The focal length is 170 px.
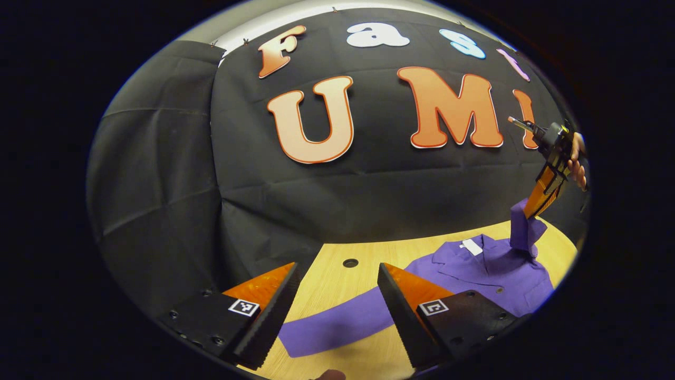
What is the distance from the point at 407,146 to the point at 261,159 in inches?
20.97

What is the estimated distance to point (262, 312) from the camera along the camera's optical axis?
0.212 feet

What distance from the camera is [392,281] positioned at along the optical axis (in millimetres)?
108

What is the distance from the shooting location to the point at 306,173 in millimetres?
596

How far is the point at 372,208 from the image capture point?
606 mm

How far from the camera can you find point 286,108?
20.09 inches

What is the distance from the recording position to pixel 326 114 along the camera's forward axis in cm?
49.3

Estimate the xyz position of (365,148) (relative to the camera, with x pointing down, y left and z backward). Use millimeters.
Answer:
(-170, -89, -511)

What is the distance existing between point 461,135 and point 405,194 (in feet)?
1.02

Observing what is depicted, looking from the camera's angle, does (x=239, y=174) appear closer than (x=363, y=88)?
No

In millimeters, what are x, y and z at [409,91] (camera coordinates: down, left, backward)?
(-367, -224, -397)

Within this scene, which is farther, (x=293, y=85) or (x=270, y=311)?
(x=293, y=85)

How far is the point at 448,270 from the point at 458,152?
426 mm

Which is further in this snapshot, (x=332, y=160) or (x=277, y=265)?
(x=277, y=265)

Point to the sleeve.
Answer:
(524, 232)

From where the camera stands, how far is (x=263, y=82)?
18.99 inches

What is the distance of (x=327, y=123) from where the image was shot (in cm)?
50.6

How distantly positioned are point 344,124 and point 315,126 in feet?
0.34
